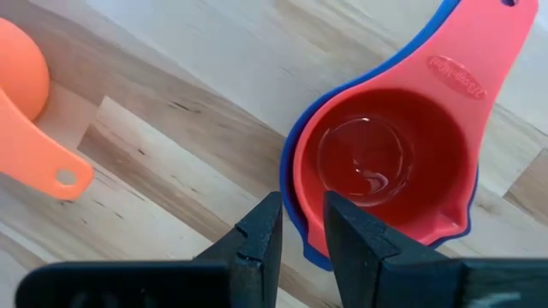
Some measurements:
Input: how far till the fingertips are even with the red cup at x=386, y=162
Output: Approximately 53 mm
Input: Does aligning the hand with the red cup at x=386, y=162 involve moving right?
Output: Yes
